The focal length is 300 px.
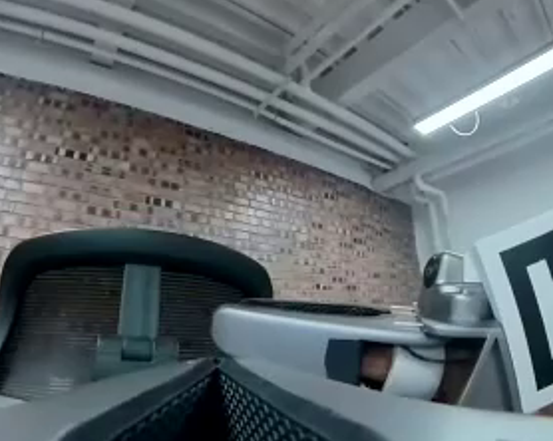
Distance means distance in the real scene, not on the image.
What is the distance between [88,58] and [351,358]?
213.8 cm

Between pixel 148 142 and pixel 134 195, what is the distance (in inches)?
14.70

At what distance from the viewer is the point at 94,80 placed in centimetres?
151.7

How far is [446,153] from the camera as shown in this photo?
268.5 centimetres

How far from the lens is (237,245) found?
1.884 meters

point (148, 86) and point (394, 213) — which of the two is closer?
point (148, 86)

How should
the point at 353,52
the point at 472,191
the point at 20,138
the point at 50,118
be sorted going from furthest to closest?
the point at 472,191 → the point at 353,52 → the point at 50,118 → the point at 20,138

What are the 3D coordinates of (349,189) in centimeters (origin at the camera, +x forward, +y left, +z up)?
(284.4, -68.5, 28.8)

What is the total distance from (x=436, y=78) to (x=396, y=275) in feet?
6.139

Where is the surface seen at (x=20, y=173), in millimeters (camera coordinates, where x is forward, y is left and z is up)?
(1146, 1251, 239)

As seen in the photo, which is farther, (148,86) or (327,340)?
(148,86)

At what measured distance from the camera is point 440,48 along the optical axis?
2.099 meters

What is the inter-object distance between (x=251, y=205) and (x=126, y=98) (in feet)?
3.565

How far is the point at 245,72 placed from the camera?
1963 millimetres

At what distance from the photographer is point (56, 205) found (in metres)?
1.237

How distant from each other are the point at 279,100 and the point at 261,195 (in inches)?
26.44

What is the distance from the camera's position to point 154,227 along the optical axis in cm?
155.9

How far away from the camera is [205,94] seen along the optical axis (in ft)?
6.711

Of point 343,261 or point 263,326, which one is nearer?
point 263,326

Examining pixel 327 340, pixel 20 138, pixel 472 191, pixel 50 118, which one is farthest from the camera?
pixel 472 191

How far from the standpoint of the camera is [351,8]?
1.578 metres

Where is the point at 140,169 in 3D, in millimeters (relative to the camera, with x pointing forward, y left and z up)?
(1591, 776, 298)

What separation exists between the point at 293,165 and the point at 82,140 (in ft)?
5.199
